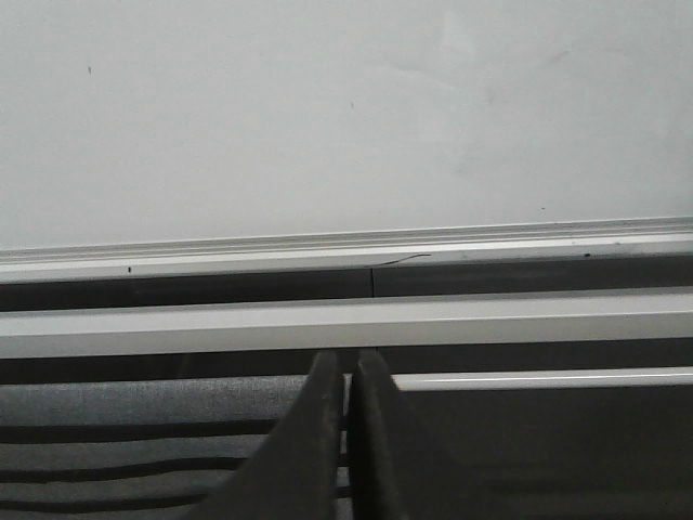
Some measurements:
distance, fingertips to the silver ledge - 15 cm
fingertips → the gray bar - 17 cm
